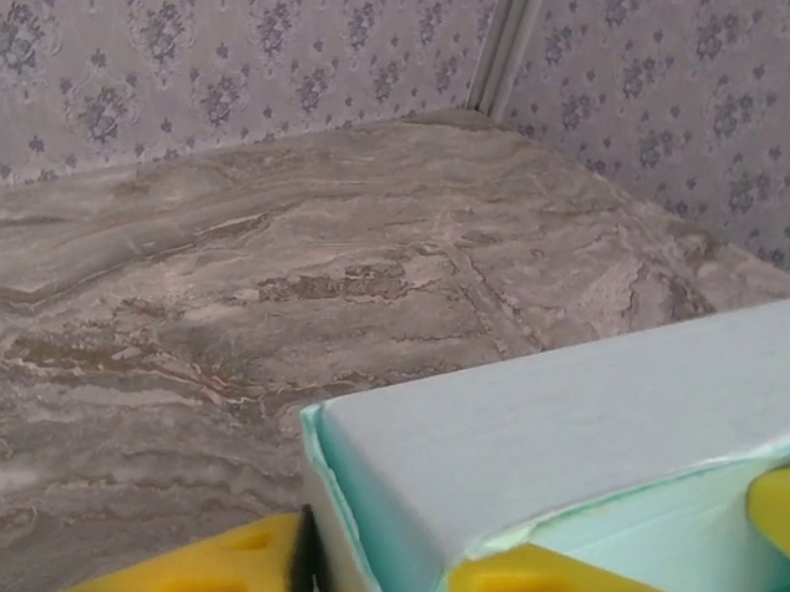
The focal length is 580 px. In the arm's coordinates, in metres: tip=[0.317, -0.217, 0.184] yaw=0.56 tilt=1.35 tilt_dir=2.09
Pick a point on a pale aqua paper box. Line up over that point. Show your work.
Pale aqua paper box: pixel (613, 452)
Where the gripper would land: (360, 545)
Offset right in the image ≈ 0.029 m
Offset up in the image ≈ -0.001 m
Image right, in the arm's axes = (cos(yaw), sin(yaw)) = (cos(0.56), sin(0.56)) = (0.847, 0.531)
Image up, in the arm's axes = (-sin(yaw), cos(yaw)) = (-0.531, 0.847)
Move = offset right × image right + offset up × image up = 0.029 × (0.847, 0.531) + (-0.001) × (-0.531, 0.847) = (0.025, 0.015) m
Target = tip + move = (0.317, -0.217) + (0.025, 0.015) = (0.342, -0.202) m
Distance to move = √(0.025² + 0.015²) = 0.029 m
Lined up before the move (within 0.02 m)? 0.029 ≥ 0.02, so no
